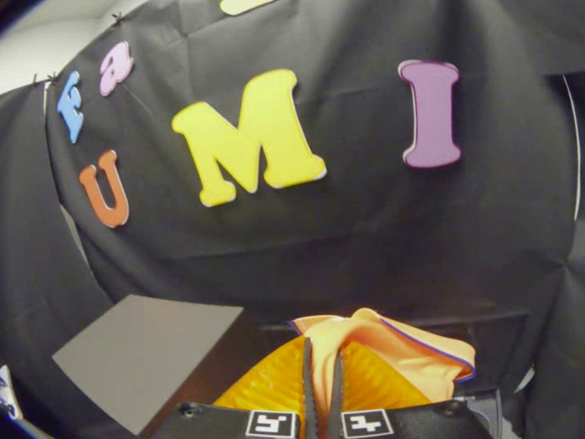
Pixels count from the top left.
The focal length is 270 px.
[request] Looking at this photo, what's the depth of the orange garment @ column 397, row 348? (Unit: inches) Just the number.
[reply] 5.3
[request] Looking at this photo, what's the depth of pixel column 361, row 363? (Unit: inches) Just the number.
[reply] 4.2
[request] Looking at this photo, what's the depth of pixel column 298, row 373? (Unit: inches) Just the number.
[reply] 3.9
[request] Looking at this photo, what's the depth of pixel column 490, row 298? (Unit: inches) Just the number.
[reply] 22.1
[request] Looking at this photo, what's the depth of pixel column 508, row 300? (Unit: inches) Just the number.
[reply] 21.1
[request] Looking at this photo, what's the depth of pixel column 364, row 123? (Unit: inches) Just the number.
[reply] 20.4
